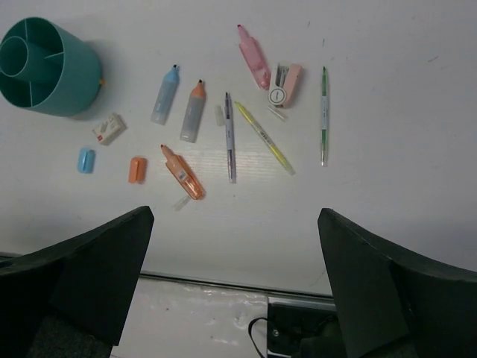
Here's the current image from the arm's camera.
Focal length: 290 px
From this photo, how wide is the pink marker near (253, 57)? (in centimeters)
about 3.0 cm
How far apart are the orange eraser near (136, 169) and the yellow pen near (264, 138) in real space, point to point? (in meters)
about 0.224 m
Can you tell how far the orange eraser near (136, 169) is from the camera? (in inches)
about 19.5 in
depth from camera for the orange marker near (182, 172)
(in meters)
about 0.474 m
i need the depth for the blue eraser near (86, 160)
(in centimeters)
about 52.9 cm
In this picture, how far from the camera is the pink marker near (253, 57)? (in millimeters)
about 448 mm
